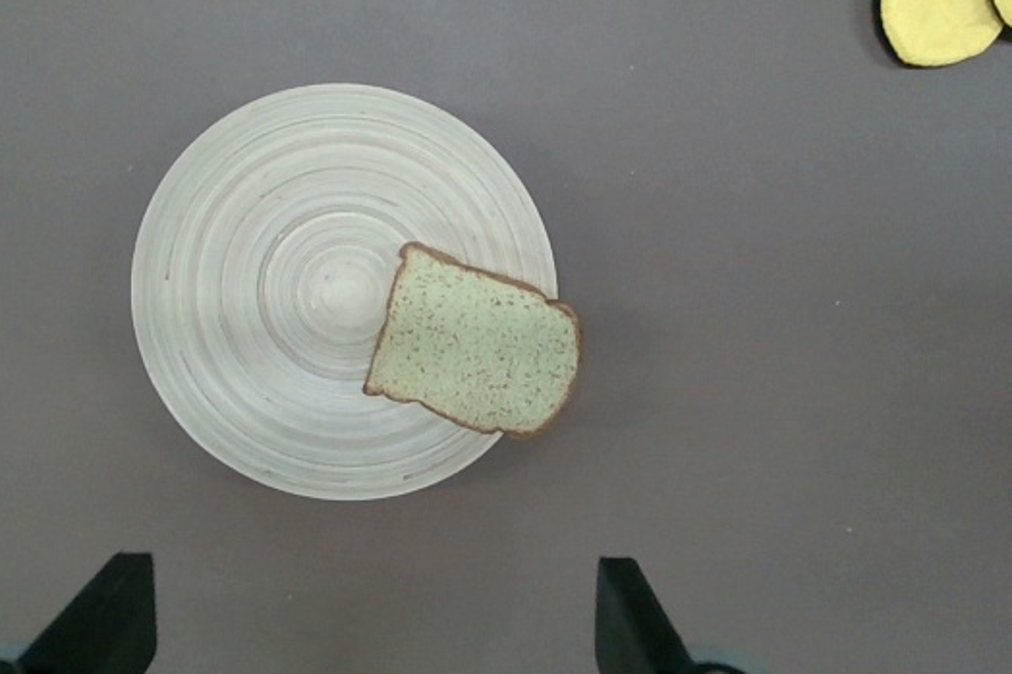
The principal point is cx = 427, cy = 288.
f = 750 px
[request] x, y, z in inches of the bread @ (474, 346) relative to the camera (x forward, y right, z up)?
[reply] (20.8, 1.3, -1.6)
